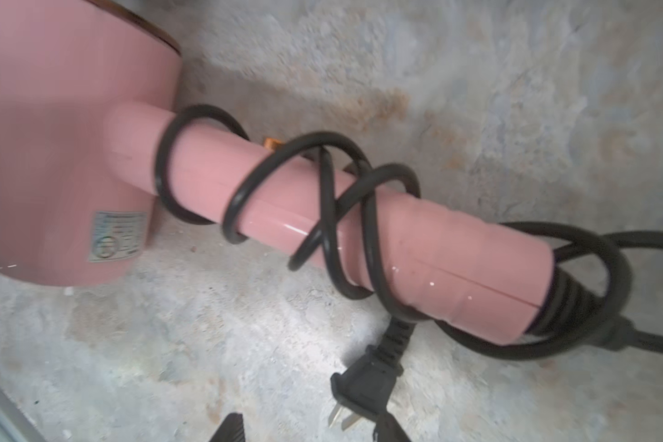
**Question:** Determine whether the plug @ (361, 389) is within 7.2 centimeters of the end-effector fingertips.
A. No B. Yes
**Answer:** B. Yes

